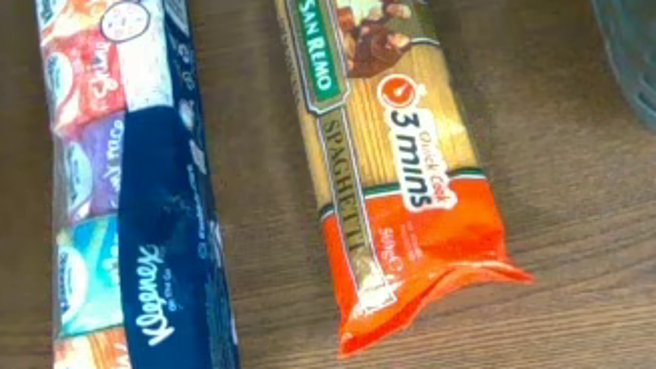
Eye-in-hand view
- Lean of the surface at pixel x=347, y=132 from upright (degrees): 82
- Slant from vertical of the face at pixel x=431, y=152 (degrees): 73
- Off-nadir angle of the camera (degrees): 22
